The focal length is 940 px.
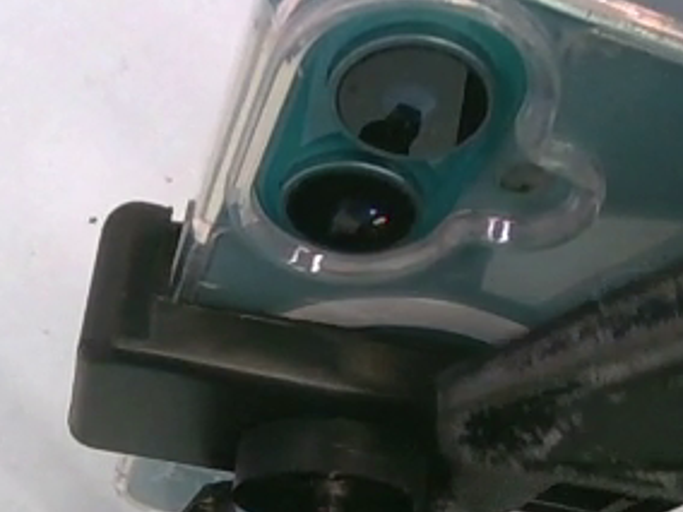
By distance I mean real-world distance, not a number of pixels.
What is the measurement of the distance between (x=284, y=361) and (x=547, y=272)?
0.116 feet

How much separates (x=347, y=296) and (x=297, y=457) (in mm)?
23

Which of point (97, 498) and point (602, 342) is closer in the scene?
point (602, 342)

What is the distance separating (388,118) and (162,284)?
4.2cm

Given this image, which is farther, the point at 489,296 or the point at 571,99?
the point at 489,296

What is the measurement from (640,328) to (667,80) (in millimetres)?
25

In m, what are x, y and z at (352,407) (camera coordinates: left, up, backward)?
(-0.001, -0.020, -0.124)

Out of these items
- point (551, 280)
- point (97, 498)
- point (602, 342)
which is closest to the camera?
point (602, 342)

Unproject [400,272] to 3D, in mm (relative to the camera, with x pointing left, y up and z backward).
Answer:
(-7, -2, -118)

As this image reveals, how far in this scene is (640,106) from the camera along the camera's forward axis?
0.324 ft

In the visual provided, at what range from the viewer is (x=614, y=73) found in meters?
0.096

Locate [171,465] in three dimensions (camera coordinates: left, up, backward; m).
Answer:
(0.028, -0.035, -0.154)

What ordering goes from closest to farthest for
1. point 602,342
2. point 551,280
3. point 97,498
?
point 602,342, point 551,280, point 97,498

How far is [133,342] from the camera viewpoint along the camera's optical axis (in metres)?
0.121

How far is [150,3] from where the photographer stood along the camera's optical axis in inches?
16.56

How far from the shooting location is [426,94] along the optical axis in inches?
3.90

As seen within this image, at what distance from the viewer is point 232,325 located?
12.4 cm

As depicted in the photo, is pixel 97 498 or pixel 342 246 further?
pixel 97 498

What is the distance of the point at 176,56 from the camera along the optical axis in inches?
15.99

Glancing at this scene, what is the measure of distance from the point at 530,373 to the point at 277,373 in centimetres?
3.5

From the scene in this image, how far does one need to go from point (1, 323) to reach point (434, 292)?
25.1cm

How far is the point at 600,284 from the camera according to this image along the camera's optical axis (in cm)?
11.9

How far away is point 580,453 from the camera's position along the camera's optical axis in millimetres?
105
